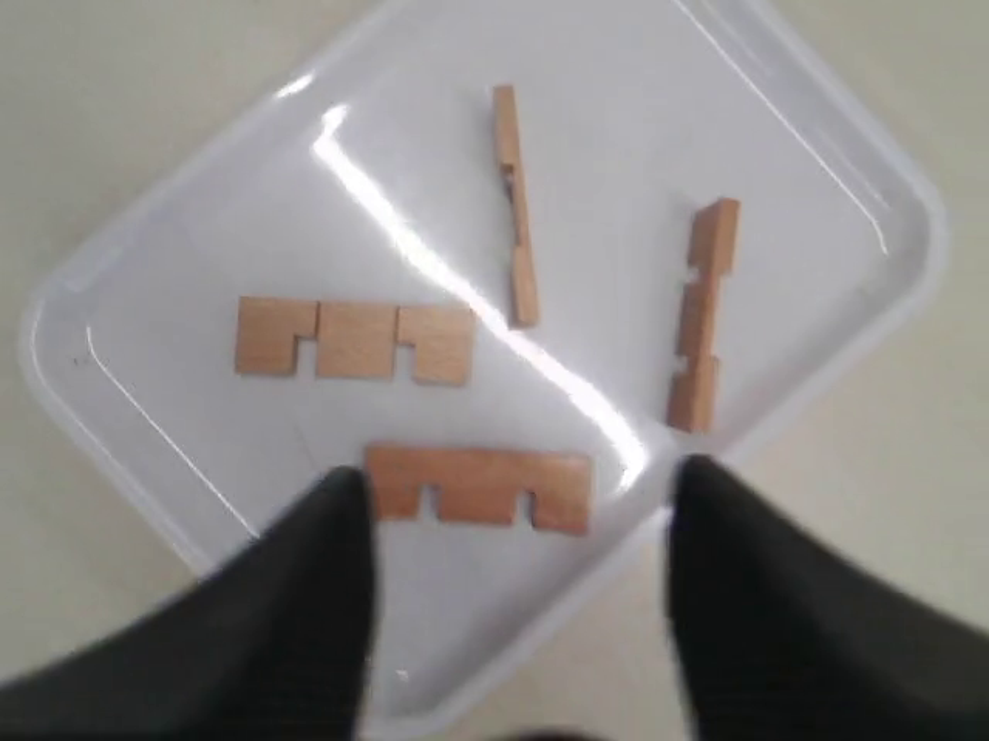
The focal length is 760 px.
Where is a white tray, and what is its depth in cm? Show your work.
Position in the image: (356, 186)
Opposite edges: (294, 79), (665, 493)
Apparent size = √((665 − 294)² + (493 − 79)²) = 556 px
Actual size ≈ 18.3 cm
Distance = focal length × actual size ÷ apparent size = 760 × 18.3 ÷ 556 = 25.0 cm
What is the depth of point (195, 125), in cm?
25.0
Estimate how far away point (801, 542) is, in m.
0.09
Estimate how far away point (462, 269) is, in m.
0.25
